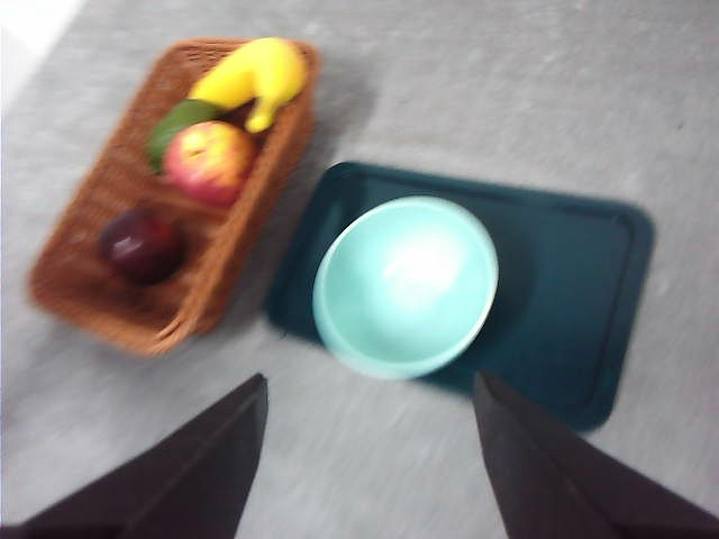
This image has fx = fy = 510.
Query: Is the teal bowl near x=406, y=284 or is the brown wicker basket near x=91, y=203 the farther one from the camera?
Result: the brown wicker basket
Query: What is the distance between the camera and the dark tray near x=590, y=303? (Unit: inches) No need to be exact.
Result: roughly 13 inches
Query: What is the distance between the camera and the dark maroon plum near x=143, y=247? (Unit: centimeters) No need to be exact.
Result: roughly 43 centimeters
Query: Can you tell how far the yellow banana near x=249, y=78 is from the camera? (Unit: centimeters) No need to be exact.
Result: roughly 44 centimeters
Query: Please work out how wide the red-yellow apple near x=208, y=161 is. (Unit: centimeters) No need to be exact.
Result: roughly 7 centimeters
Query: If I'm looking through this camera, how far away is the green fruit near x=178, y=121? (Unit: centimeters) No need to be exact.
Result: roughly 46 centimeters
